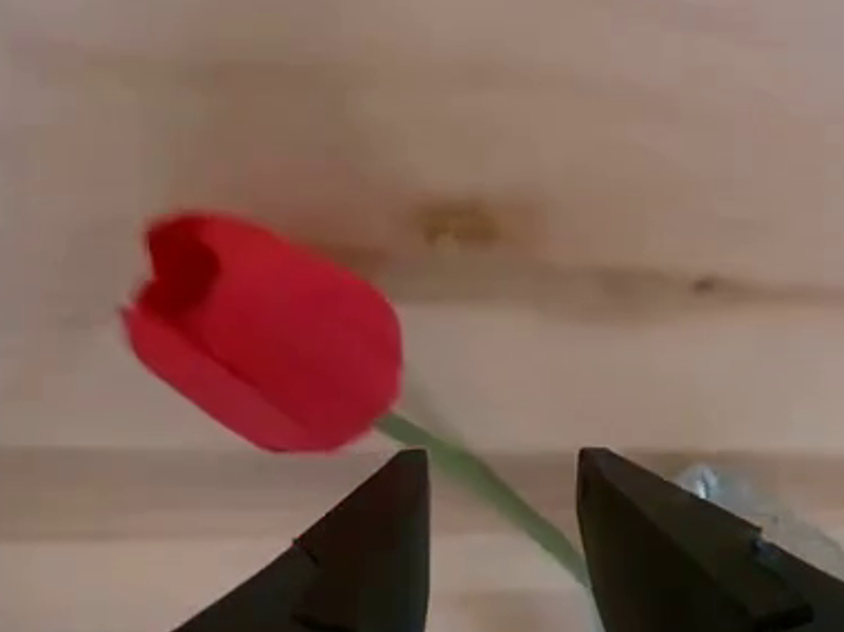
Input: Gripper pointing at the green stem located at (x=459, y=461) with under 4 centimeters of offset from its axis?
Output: Yes.
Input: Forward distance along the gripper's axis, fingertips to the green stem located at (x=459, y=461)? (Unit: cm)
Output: 5.5 centimeters.
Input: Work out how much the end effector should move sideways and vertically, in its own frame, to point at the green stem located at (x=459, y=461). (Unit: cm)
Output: 0.5 centimeters to the left, then 2.6 centimeters down.
